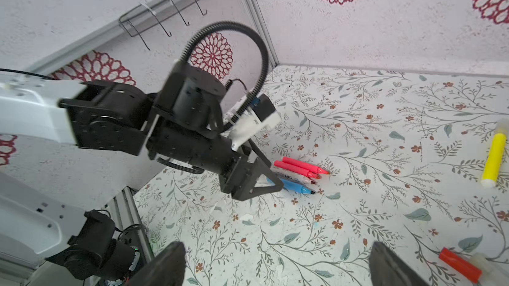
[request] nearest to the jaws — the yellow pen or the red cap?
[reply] The red cap.
